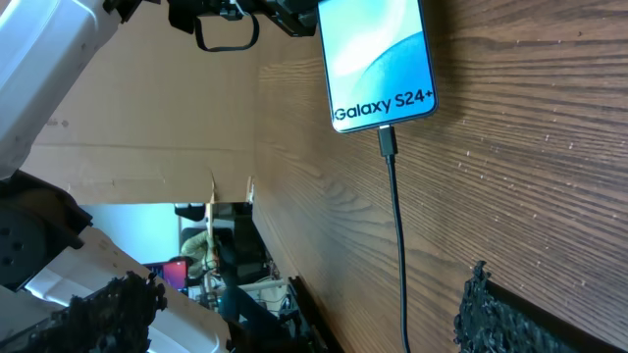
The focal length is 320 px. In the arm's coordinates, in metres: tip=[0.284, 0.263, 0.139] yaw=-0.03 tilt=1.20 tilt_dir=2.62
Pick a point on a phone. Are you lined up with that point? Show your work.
Phone: at (376, 49)
Going straight down, the gripper lands at: (593, 251)
Gap right in the image ≈ -0.098 m
Gap up in the image ≈ 0.128 m
Image right, in the arm's axes = (cos(yaw), sin(yaw)) = (cos(-0.03), sin(-0.03)) = (1.000, -0.030)
Image up, in the arm's axes = (-sin(yaw), cos(yaw)) = (0.030, 1.000)
Move = gap right × image right + gap up × image up = -0.098 × (1.000, -0.030) + 0.128 × (0.030, 1.000) = (-0.094, 0.131) m
New position = tip + move = (0.284, 0.263) + (-0.094, 0.131) = (0.190, 0.394) m
Length of the move = √((-0.094)² + 0.131²) = 0.161 m
Lined up (within 0.02 m)? 0.161 ≥ 0.02, so no
